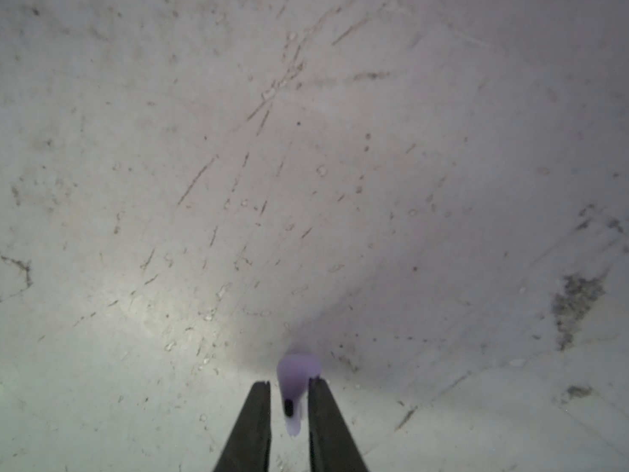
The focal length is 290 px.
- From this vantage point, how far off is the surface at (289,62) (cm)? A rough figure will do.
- ~9 centimetres
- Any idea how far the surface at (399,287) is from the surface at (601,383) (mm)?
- ~85 millimetres
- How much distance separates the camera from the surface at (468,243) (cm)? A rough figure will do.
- ~11 centimetres
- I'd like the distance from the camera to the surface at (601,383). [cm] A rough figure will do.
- ~12 centimetres
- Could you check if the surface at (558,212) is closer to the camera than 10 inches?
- Yes
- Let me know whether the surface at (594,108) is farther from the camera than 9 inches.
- No
